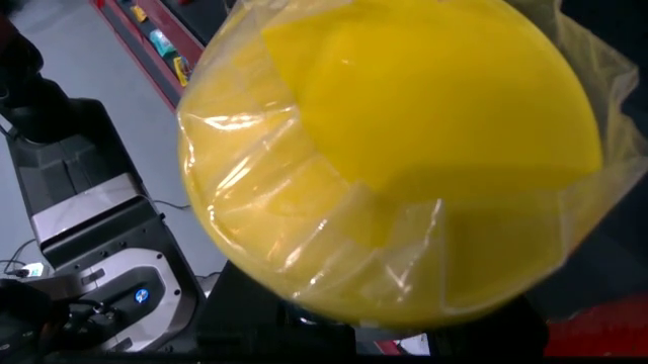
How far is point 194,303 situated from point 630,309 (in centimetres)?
43.1

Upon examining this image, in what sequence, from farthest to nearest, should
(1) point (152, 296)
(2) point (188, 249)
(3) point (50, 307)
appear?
(2) point (188, 249) → (1) point (152, 296) → (3) point (50, 307)

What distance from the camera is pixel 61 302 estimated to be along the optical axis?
0.395 meters

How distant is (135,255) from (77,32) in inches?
87.14

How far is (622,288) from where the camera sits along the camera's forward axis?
25.6cm

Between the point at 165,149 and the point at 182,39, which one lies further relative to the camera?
the point at 165,149

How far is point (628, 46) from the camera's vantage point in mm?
323

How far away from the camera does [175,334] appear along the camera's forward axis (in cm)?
41.6

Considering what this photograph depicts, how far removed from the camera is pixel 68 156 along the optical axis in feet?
1.701

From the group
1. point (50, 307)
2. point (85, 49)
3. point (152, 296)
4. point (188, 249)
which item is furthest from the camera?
point (85, 49)

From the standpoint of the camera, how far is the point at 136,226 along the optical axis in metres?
0.490

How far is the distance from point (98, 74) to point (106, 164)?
1683 millimetres

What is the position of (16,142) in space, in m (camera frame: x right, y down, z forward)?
(-0.484, -0.067, 0.526)

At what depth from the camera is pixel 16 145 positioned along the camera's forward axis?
1.723 ft

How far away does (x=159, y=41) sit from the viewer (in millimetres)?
1060

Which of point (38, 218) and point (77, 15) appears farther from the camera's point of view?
point (77, 15)

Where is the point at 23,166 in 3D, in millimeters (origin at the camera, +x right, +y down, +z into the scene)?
(-461, -27, 512)

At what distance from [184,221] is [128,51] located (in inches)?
44.21

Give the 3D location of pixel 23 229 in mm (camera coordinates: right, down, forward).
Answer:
(-1384, 208, 1541)

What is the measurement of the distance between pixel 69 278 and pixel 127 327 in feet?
0.339

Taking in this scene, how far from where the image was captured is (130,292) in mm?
449

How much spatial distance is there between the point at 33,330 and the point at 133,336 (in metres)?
0.099

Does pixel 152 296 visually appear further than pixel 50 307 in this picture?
Yes
